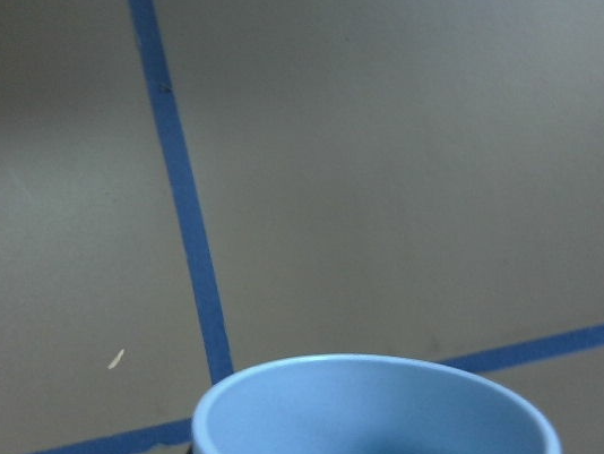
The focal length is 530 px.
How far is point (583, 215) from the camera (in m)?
0.244
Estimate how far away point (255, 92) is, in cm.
22.6
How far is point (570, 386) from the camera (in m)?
0.244
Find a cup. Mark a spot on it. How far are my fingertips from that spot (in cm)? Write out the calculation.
Where the fingertips would meet: pixel (354, 451), depth ≈ 16.0 cm
Cup: pixel (319, 442), depth ≈ 14.3 cm
Ahead = object depth − fingertip depth = 14.3 − 16.0 = -1.7 cm
Right of the fingertips ≈ -1.1 cm
Down from the fingertips ≈ -0.9 cm
Straight-line distance = √(ahead² + right² + down²) = √((-1.7)² + (-1.1)² + (-0.9)²) = 2.2 cm
